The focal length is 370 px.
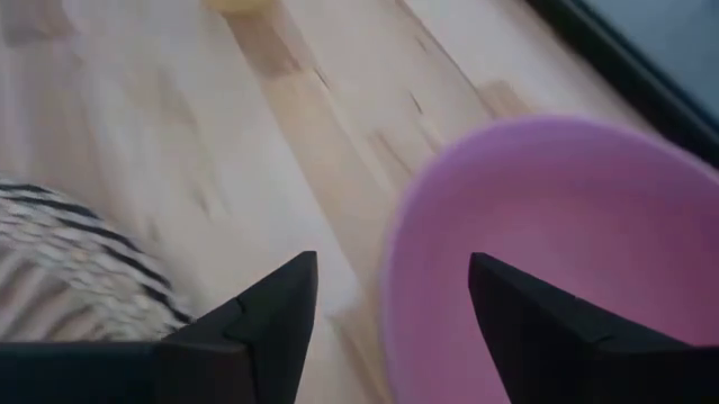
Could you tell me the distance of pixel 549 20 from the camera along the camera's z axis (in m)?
0.27

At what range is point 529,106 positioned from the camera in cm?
23.2

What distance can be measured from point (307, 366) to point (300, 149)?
111mm

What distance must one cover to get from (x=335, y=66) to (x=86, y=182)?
15.4cm

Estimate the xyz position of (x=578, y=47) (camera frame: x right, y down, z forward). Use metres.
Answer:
(0.158, -0.111, 0.262)

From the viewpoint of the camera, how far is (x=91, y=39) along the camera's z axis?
0.755ft

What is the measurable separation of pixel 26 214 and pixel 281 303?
0.17 meters

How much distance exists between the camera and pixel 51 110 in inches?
8.01

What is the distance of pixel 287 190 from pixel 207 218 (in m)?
0.04

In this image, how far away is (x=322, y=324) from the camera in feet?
0.53

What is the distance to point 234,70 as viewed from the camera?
0.23 metres

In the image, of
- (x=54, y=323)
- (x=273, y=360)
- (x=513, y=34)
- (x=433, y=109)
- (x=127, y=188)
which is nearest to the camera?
(x=273, y=360)

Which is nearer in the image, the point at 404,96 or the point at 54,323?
the point at 54,323

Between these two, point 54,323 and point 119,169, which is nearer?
point 54,323

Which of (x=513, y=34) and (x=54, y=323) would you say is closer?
(x=54, y=323)

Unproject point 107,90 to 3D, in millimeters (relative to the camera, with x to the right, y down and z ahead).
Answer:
(-146, -65, 213)

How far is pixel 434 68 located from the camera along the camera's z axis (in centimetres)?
24.2

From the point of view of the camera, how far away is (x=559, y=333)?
0.215 ft

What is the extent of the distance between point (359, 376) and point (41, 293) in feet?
0.46

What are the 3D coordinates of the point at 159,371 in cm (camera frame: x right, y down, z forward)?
(-2.0, 1.7, 3.7)

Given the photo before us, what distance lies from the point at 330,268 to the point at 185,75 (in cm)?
14.9

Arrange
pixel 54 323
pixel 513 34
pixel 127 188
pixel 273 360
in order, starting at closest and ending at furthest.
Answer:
1. pixel 273 360
2. pixel 54 323
3. pixel 127 188
4. pixel 513 34

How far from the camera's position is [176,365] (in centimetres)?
3.9
